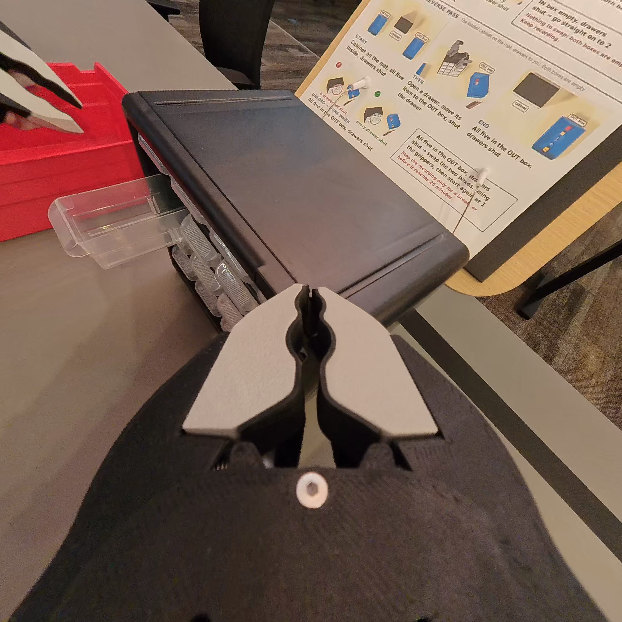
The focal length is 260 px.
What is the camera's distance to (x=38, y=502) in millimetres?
229

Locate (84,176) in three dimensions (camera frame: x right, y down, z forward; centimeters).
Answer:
(-29.1, -17.3, 33.5)

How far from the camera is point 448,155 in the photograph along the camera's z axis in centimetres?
26.8

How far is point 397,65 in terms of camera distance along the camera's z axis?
28.5 cm

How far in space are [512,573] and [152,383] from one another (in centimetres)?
33.7

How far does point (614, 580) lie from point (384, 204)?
0.51 metres

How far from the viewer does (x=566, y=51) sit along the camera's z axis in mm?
235

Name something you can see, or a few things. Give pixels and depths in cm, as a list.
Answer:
- printed instruction sheet (471, 101): 26.0 cm
- grey table (84, 353): 29.7 cm
- red box (57, 161): 30.5 cm
- dark strip (504, 420): 38.1 cm
- black cabinet (286, 188): 18.9 cm
- black chair (235, 37): 96.5 cm

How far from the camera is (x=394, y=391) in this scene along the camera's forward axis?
7.4 centimetres

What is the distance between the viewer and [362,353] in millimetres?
86

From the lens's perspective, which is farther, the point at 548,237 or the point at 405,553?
the point at 548,237

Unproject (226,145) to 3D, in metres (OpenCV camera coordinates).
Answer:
(-0.064, -0.125, 0.197)

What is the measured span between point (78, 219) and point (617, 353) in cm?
252.5

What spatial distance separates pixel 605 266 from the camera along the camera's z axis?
2.10 meters

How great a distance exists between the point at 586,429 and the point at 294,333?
1.850ft

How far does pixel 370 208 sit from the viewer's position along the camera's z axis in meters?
0.20

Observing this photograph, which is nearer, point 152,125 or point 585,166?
point 152,125

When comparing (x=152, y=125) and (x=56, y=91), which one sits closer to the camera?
(x=152, y=125)
